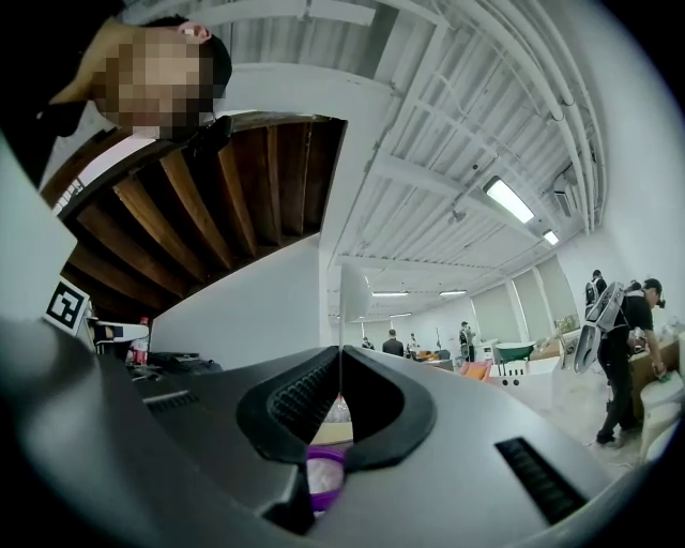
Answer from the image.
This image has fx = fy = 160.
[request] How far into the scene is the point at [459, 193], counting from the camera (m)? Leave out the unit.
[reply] 1.25
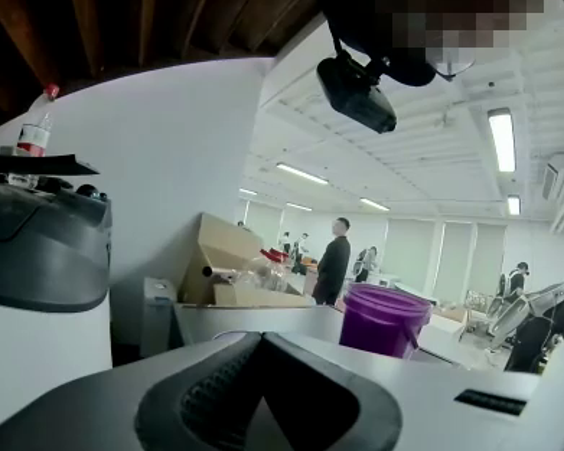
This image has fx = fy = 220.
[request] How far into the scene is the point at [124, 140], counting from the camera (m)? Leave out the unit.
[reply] 1.04
